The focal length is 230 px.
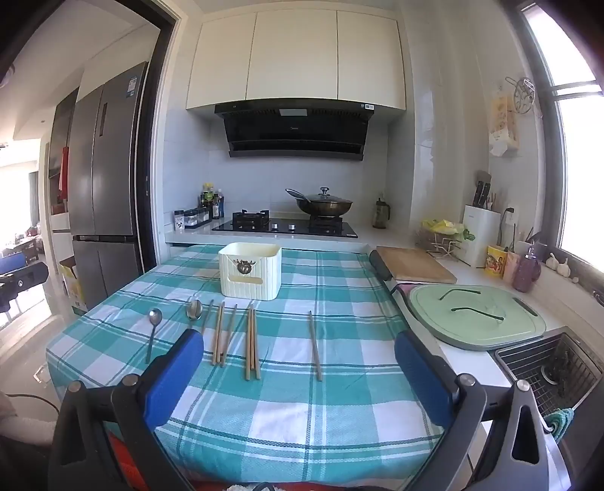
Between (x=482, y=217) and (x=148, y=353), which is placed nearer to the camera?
(x=148, y=353)

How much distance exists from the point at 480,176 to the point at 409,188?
0.387 m

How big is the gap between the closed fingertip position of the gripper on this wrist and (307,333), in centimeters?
38.2

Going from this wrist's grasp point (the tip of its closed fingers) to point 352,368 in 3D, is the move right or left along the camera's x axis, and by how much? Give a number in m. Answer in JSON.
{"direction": "right", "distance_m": 0.099}

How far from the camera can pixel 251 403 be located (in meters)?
0.299

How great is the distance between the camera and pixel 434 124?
87.7cm

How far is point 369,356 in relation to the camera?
414mm

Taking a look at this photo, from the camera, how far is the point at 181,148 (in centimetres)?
111.8

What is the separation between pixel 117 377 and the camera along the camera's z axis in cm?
28.4

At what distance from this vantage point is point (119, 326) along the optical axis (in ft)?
1.390

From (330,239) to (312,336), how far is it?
65.3cm

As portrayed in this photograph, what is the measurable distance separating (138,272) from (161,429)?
3.795ft

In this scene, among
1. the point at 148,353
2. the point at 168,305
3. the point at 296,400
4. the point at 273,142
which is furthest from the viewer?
the point at 273,142

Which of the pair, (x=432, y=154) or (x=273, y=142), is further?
(x=273, y=142)

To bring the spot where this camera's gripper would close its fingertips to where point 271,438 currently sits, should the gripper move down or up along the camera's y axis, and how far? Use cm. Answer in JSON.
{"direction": "down", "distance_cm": 20.1}

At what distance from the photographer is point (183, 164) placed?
117.1cm

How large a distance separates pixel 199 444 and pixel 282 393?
158mm

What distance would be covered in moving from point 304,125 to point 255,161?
17.52 inches

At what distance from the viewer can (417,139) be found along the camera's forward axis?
92.1 cm

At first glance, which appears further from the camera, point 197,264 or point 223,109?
point 223,109

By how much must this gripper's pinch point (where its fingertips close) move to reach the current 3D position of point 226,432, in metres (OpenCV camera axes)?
(-0.099, 0.197, 0.112)

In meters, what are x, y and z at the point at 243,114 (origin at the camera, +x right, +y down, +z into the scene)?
(-0.325, -0.872, 1.149)

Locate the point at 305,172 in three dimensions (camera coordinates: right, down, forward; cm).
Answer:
(5.3, -60.2, 149.4)

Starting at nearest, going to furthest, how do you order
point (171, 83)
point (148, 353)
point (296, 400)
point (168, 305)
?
1. point (296, 400)
2. point (148, 353)
3. point (168, 305)
4. point (171, 83)

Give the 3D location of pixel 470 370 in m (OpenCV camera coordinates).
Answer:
(0.285, 0.180, 0.271)

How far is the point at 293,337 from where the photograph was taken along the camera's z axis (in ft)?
1.554

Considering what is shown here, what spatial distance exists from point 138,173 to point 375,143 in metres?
1.468
